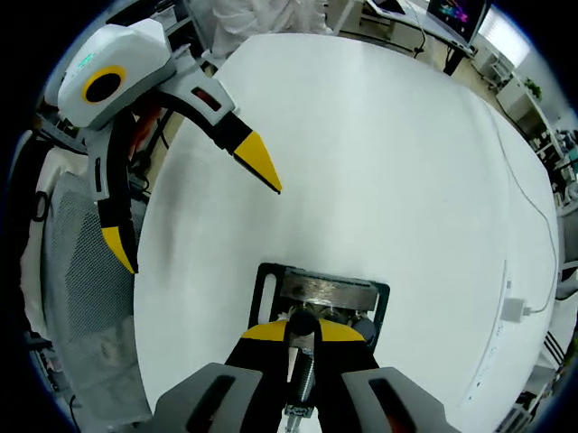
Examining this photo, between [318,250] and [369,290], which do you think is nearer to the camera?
[369,290]

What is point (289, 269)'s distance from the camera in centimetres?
16.5

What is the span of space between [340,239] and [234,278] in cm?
11.8

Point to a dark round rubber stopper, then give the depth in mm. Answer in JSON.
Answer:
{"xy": [302, 322], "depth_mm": 118}

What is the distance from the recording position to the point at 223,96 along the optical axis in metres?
0.097

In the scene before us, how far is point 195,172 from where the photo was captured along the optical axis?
0.210 metres

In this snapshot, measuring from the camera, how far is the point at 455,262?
0.184 m

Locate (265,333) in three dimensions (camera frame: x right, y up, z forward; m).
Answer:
(-0.016, -0.051, 0.083)

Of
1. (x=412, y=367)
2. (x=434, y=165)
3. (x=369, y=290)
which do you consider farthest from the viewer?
(x=434, y=165)

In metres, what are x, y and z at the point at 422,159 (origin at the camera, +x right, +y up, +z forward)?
(0.167, 0.096, 0.206)

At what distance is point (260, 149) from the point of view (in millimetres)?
119

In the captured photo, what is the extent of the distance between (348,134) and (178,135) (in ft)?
0.804

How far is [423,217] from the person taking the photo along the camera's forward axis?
0.636 feet

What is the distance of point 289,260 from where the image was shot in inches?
7.50

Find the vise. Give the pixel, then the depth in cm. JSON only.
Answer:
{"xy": [325, 286], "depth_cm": 14.4}

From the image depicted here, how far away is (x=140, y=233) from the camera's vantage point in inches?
8.47

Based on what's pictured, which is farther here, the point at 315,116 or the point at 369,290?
the point at 315,116

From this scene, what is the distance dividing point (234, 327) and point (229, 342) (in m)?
0.020

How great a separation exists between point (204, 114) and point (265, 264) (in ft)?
0.472
